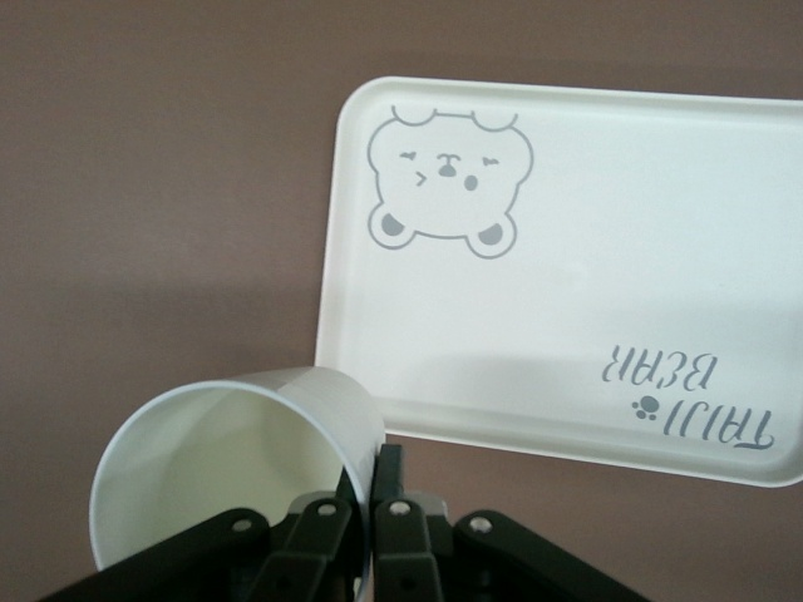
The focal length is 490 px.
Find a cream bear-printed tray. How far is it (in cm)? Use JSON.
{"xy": [565, 270], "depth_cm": 30.0}
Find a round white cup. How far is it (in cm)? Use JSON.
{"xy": [255, 442], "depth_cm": 20.0}
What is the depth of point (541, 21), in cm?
29.5
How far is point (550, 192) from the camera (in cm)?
29.8
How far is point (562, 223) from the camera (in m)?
0.298
